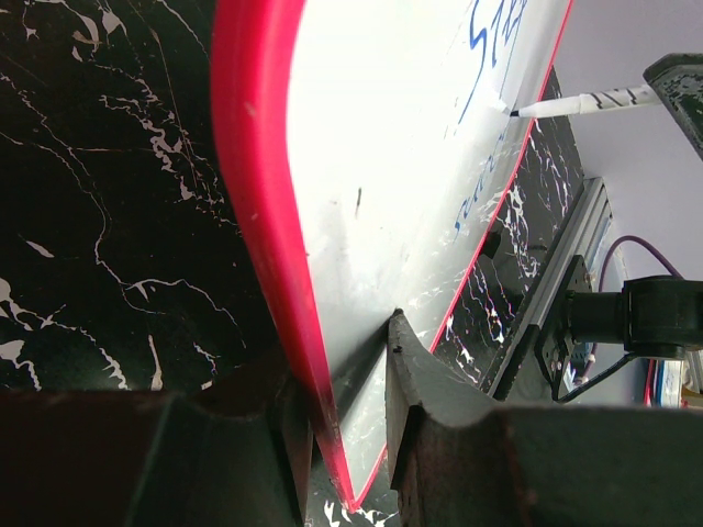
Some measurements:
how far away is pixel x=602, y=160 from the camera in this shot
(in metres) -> 0.70 metres or so.
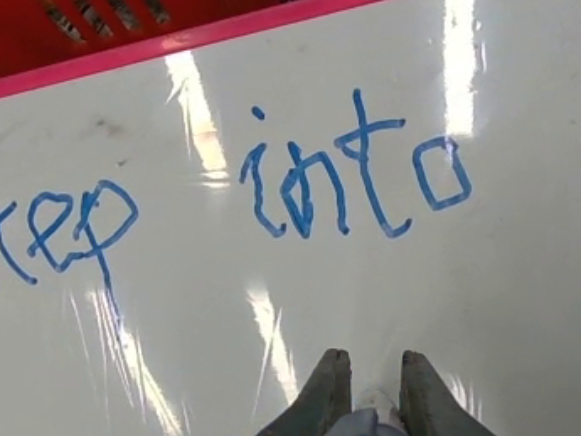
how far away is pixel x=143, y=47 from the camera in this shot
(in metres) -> 0.22 metres or so.
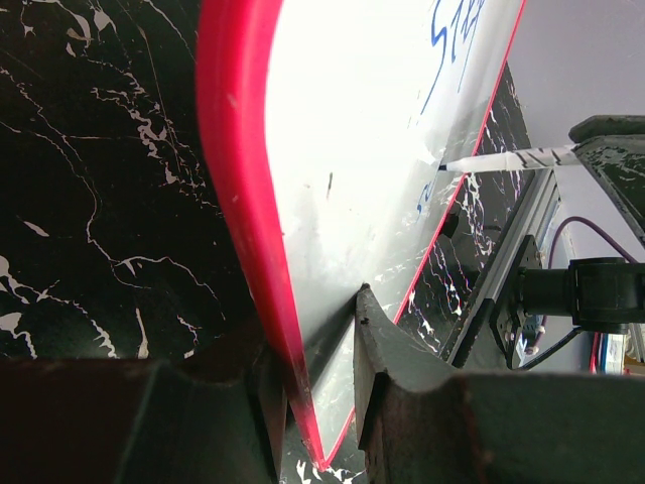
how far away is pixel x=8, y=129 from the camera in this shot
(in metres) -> 0.16 metres or so.
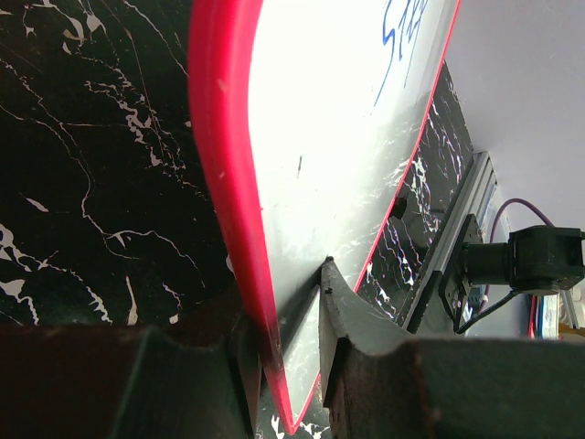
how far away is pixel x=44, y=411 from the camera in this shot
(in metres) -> 0.03 metres or so.
